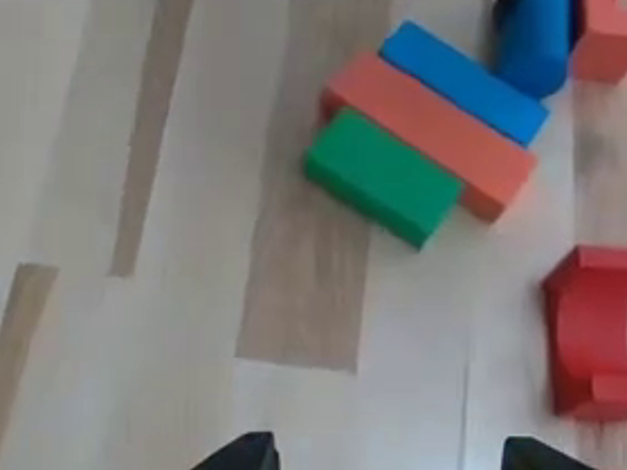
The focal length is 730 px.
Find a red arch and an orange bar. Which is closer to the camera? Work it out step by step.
Red arch: at (605, 392), depth: about 25.3 cm
Orange bar: at (385, 95), depth: about 30.3 cm
Comparison: 25.3 < 30.3
Closer to the camera: red arch
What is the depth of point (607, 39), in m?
0.311
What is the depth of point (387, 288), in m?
0.290
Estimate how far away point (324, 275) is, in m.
0.289
